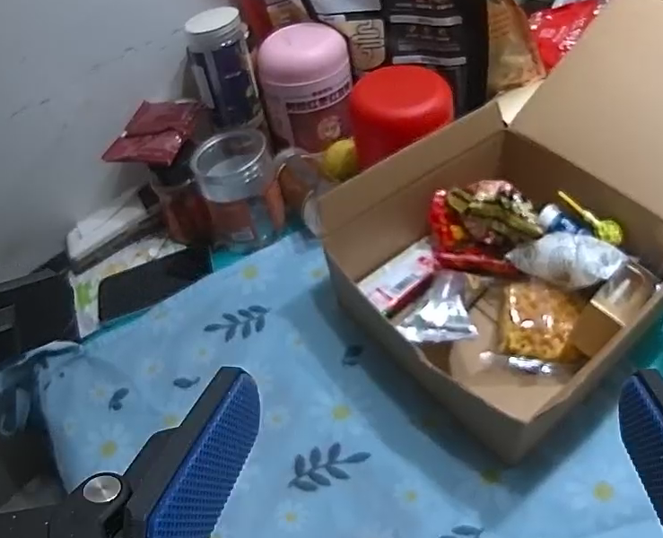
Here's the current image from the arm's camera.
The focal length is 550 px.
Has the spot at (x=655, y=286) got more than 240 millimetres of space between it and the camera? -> Yep.
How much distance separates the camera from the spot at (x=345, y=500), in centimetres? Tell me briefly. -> The estimated depth of the spot at (x=345, y=500) from the camera is 41.3 centimetres.
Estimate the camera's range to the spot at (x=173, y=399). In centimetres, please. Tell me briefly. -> The distance between the lens and the spot at (x=173, y=399) is 49.7 centimetres.
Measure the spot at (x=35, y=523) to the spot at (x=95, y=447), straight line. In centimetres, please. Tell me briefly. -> The real-world distance between the spot at (x=35, y=523) and the spot at (x=95, y=447) is approximately 45.0 centimetres.
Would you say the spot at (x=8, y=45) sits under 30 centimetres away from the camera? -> Nope.
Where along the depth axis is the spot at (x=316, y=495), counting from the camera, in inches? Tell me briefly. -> From the viewpoint of this photo, the spot at (x=316, y=495) is 16.5 inches away.
